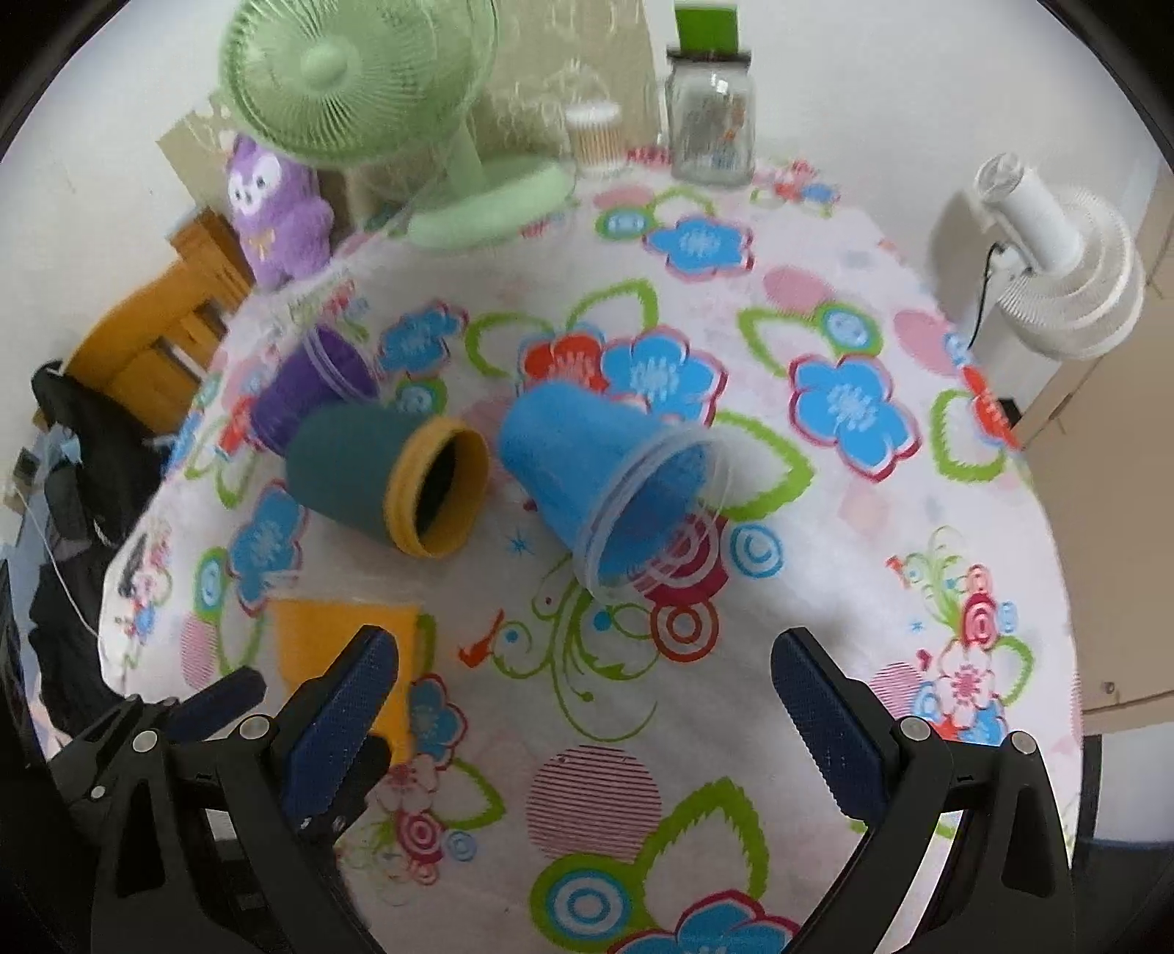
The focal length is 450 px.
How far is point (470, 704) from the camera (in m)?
0.188
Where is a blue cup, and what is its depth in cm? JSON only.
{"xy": [617, 478], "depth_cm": 14.4}
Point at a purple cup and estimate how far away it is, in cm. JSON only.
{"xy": [328, 369], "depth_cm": 22.1}
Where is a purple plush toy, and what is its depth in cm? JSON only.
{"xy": [283, 220], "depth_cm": 33.7}
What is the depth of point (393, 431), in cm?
19.1
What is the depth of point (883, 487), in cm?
19.4
